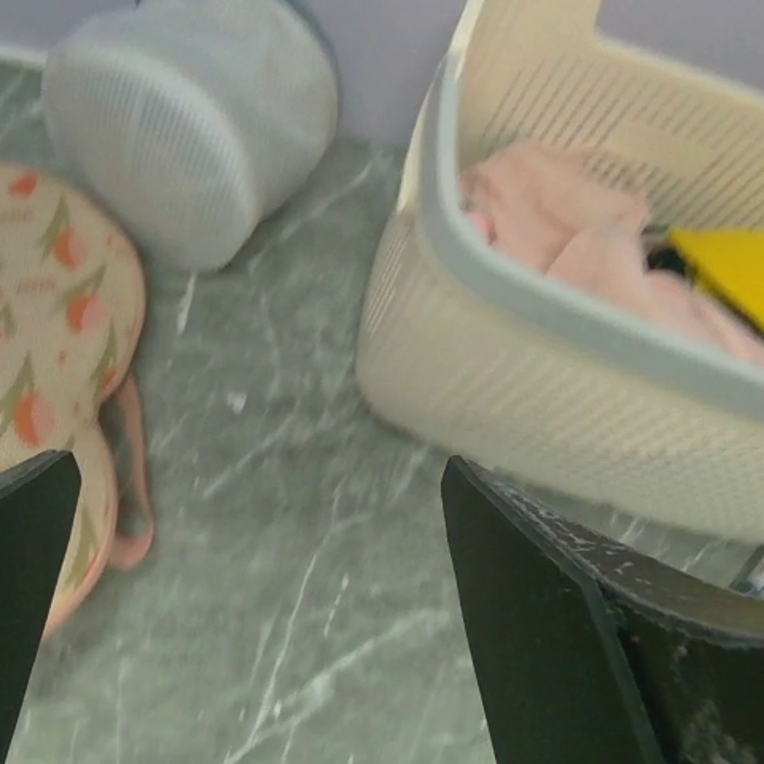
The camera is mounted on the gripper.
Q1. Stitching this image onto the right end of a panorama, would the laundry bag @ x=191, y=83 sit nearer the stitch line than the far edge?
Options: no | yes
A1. yes

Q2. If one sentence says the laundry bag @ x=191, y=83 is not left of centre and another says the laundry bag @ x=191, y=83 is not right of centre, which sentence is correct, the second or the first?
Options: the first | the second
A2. the second

